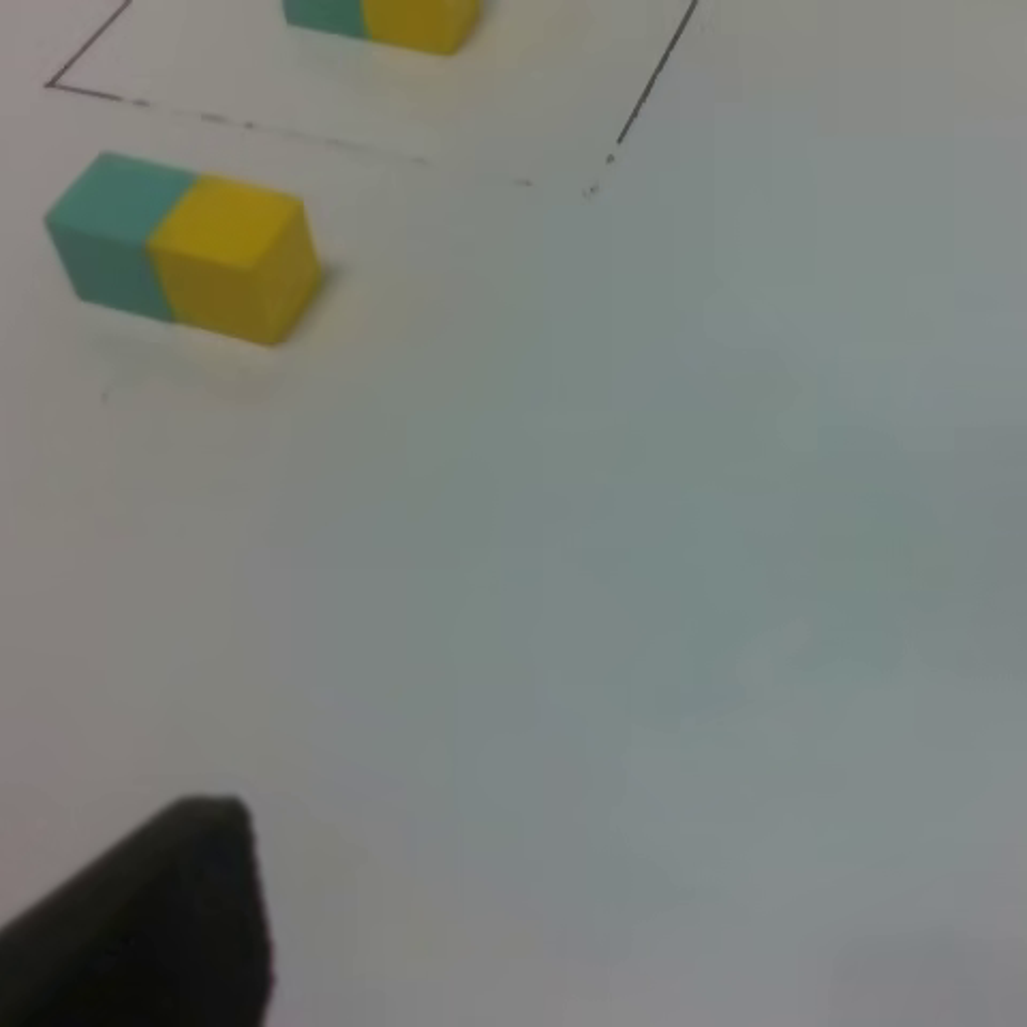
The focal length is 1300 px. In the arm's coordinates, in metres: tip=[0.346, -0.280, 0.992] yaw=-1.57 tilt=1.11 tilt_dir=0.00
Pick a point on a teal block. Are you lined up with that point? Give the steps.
Teal block: pixel (103, 223)
Spot straight below the gripper: below the image
Error right in the image ≈ -0.168 m
Error up in the image ≈ 0.274 m
Image right, in the arm's axes = (cos(yaw), sin(yaw)) = (cos(-1.57), sin(-1.57)) = (0.001, -1.000)
Image up, in the arm's axes = (-sin(yaw), cos(yaw)) = (1.000, 0.001)
Move = error right × image right + error up × image up = -0.168 × (0.001, -1.000) + 0.274 × (1.000, 0.001) = (0.274, 0.168) m
Target = tip + move = (0.346, -0.280) + (0.274, 0.168) = (0.620, -0.112) m
Length of the move = √(0.274² + 0.168²) = 0.321 m
Lined up (within 0.02 m)? 0.321 ≥ 0.02, so no
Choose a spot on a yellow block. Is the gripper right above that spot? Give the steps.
Yellow block: pixel (236, 262)
Spot straight below the gripper: below the image
Error right in the image ≈ -0.126 m
Error up in the image ≈ 0.259 m
Image right, in the arm's axes = (cos(yaw), sin(yaw)) = (cos(-1.57), sin(-1.57)) = (0.001, -1.000)
Image up, in the arm's axes = (-sin(yaw), cos(yaw)) = (1.000, 0.001)
Move = error right × image right + error up × image up = -0.126 × (0.001, -1.000) + 0.259 × (1.000, 0.001) = (0.259, 0.126) m
Target = tip + move = (0.346, -0.280) + (0.259, 0.126) = (0.605, -0.154) m
Length of the move = √(0.259² + 0.126²) = 0.288 m
Lined up (within 0.02 m)? 0.288 ≥ 0.02, so no
